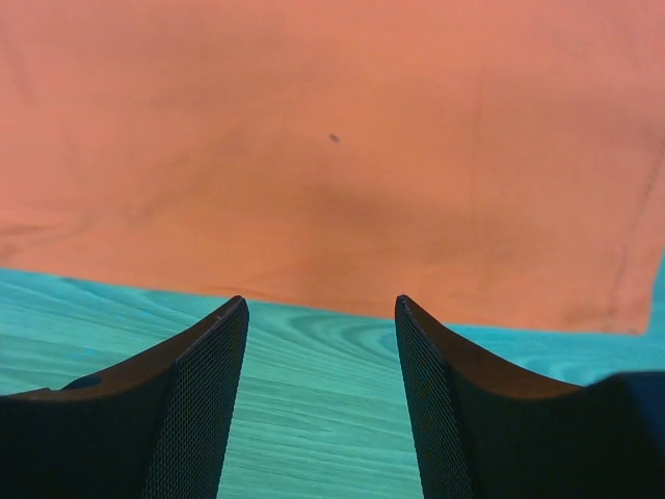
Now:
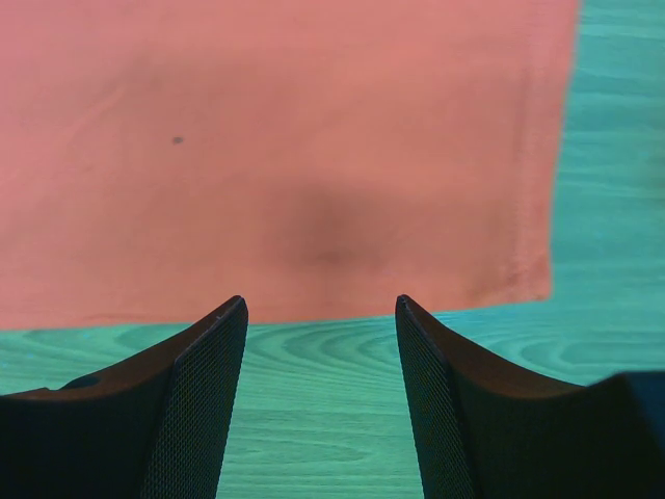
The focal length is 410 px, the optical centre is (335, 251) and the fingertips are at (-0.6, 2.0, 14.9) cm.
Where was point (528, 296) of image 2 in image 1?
[623, 329]
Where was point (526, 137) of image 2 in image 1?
[657, 183]
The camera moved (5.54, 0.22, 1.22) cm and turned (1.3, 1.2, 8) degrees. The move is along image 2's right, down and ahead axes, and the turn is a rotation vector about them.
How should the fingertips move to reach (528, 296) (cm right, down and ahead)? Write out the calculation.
In image 1: (623, 329)
Lens distortion: small
Corrected for the turn = (623, 329) rotated by (-1.3, -1.2, -8) degrees = (620, 298)
Shift in x = 620 - 528 = 92 px
Pixels from centre = 620 - 335 = 285 px
Depth = (focal length * move right - pixels from centre * move ahead) / shift = (410 * 5.54 - 285 * 1.22) / 92 = (2271.4 - 347.7) / 92 = 1923.7 / 92 = 20.9 cm
Right of the camera ~ 10.0 cm
Down from the camera ~ 2.3 cm
From the fingertips = (right, down, depth) - fingertips = (10.0, 2.3, 20.9) - (-0.6, 2.0, 14.9) = (10.6, 0.3, 6.0) cm
Between the fingers? no
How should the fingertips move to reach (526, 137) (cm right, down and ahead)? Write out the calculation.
In image 1: (657, 183)
Lens distortion: small
Corrected for the turn = (657, 183) rotated by (-1.3, -1.2, -8) degrees = (630, 151)
Shift in x = 630 - 526 = 104 px
Pixels from centre = 630 - 335 = 295 px
Depth = (focal length * move right - pixels from centre * move ahead) / shift = (410 * 5.54 - 295 * 1.22) / 104 = (2271.4 - 359.9) / 104 = 1911.5 / 104 = 18.4 cm
Right of the camera ~ 8.7 cm
Down from the camera ~ -5.2 cm
From the fingertips = (right, down, depth) - fingertips = (8.7, -5.2, 18.4) - (-0.6, 2.0, 14.9) = (9.3, -7.2, 3.5) cm
Between the fingers? no
